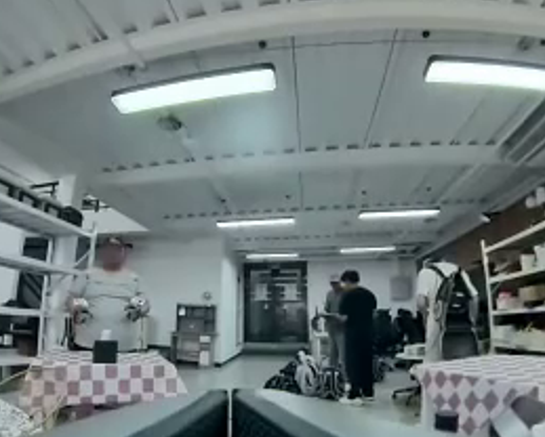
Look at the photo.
camera to pixel (266, 22) distance pls
Use meters.
1.79
From where this photo was taken, how far away is pixel (224, 127) (meters)?
3.17
Which has the larger depth value, pixel (253, 74) or pixel (257, 288)?
pixel (257, 288)
How far from the camera would you say pixel (278, 343) is (meters)?
5.78
What's the distance to pixel (28, 146) from the camera position (meters)?
2.80
Report the depth value at pixel (160, 316). Use meters.
5.55
Can you estimate how far pixel (266, 22) is from pixel (278, 343) (meters)?
5.36
